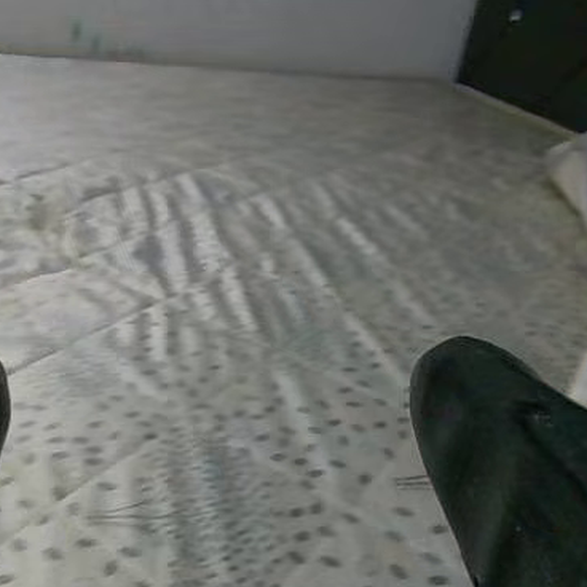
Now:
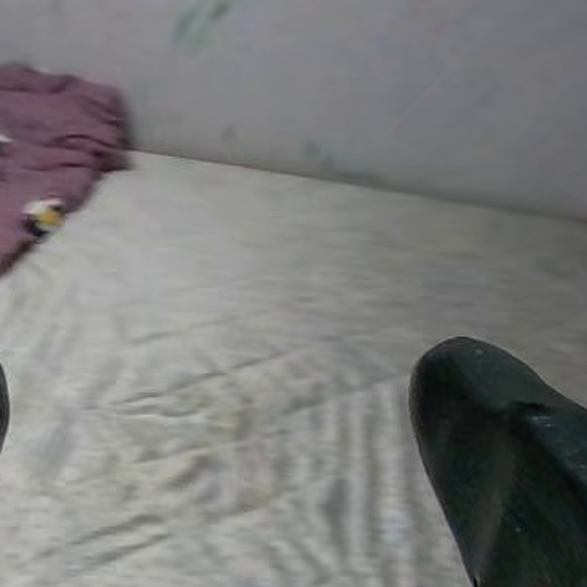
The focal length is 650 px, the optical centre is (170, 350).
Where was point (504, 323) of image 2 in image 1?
[287, 132]
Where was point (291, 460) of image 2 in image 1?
[96, 233]
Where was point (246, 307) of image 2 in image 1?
[26, 138]
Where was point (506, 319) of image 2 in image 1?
[288, 130]
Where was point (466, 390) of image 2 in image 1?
on the gripper
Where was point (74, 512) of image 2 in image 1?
out of view
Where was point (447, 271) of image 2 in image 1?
[227, 106]
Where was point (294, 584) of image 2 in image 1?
[119, 316]
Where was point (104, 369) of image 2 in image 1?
out of view
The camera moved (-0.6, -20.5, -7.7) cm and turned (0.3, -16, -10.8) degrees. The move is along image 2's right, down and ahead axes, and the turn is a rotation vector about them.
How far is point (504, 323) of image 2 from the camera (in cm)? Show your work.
Match in image 1: (287, 132)
Lens distortion: small
With the camera's turn undone = (287, 132) rotated by (-0.3, 16, 10.8) degrees = (533, 160)
Parallax in y = 160 - 323 = -163 px
Pixels from centre = 160 - 350 = -190 px
Depth = (focal length · move down - pixels from centre · move ahead) / parallax = (650 · (-20.5) - (-190) · (-7.7)) / (-163) = (-13325 - 1463) / (-163) = -14788 / (-163) = 90.7 cm
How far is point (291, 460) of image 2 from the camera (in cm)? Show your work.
Match in image 1: (96, 233)
Lens distortion: small
With the camera's turn undone = (96, 233) rotated by (-0.3, 16, 10.8) degrees = (301, 240)
Parallax in y = 240 - 460 = -220 px
Pixels from centre = 240 - 350 = -110 px
Depth = (focal length · move down - pixels from centre · move ahead) / parallax = (650 · (-20.5) - (-110) · (-7.7)) / (-220) = (-13325 - 847) / (-220) = -14172 / (-220) = 64.4 cm
